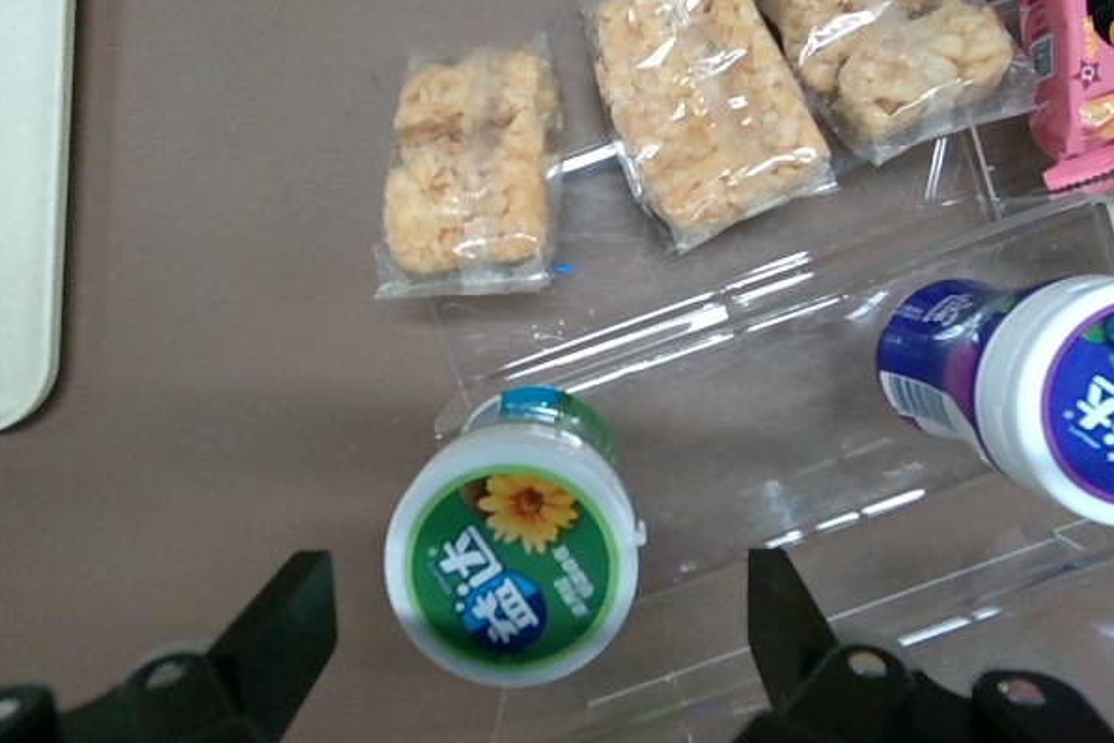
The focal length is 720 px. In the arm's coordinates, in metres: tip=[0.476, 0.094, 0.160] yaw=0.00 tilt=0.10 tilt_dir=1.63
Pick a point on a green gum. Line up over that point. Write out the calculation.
Green gum: at (515, 555)
Going straight down, the gripper lands at: (547, 558)
Error right in the image ≈ -0.007 m
Error up in the image ≈ 0.002 m
Image right, in the arm's axes = (cos(yaw), sin(yaw)) = (cos(0.00), sin(0.00)) = (1.000, 0.000)
Image up, in the arm's axes = (-sin(yaw), cos(yaw)) = (0.000, 1.000)
Move = error right × image right + error up × image up = -0.007 × (1.000, 0.000) + 0.002 × (0.000, 1.000) = (-0.007, 0.002) m
Target = tip + move = (0.476, 0.094) + (-0.007, 0.002) = (0.469, 0.096) m
Distance to move = √((-0.007)² + 0.002²) = 0.007 m
Lined up before the move (within 0.02 m)? 0.007 < 0.02, so yes
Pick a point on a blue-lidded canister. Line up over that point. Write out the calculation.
Blue-lidded canister: at (1047, 394)
Going straight down, the gripper lands at: (547, 558)
Error right in the image ≈ 0.108 m
Error up in the image ≈ 0.033 m
Image right, in the arm's axes = (cos(yaw), sin(yaw)) = (cos(0.00), sin(0.00)) = (1.000, 0.000)
Image up, in the arm's axes = (-sin(yaw), cos(yaw)) = (0.000, 1.000)
Move = error right × image right + error up × image up = 0.108 × (1.000, 0.000) + 0.033 × (0.000, 1.000) = (0.108, 0.033) m
Target = tip + move = (0.476, 0.094) + (0.108, 0.033) = (0.584, 0.127) m
Distance to move = √(0.108² + 0.033²) = 0.113 m
Lined up before the move (within 0.02 m)? 0.113 ≥ 0.02, so no
